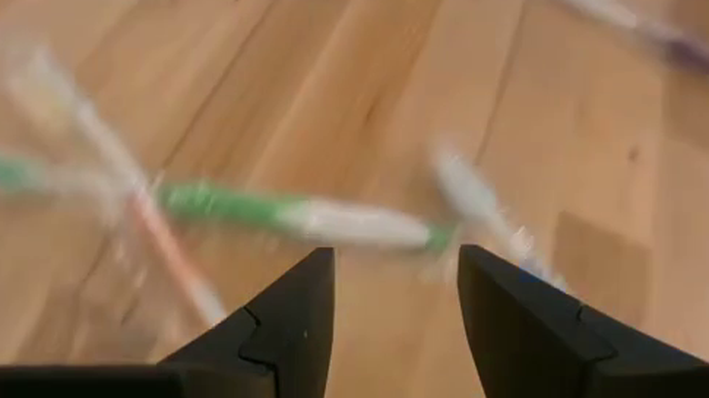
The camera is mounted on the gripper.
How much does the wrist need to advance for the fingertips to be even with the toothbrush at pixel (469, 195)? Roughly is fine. The toothbrush at pixel (469, 195): 0.09 m.
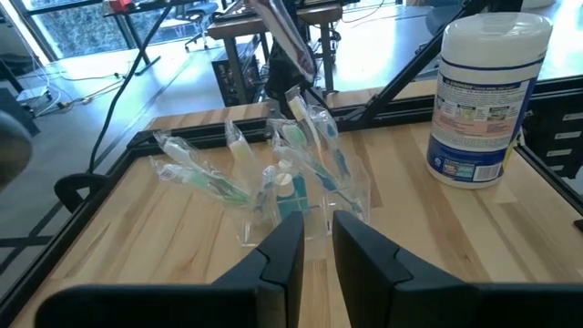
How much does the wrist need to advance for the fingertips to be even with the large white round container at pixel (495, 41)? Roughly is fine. The large white round container at pixel (495, 41): 0.24 m.
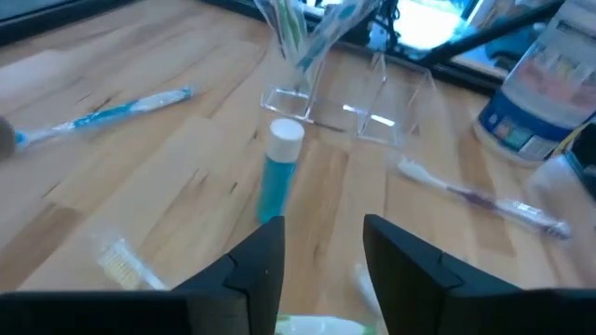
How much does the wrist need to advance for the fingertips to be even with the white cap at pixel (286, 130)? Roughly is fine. The white cap at pixel (286, 130): 0.09 m.
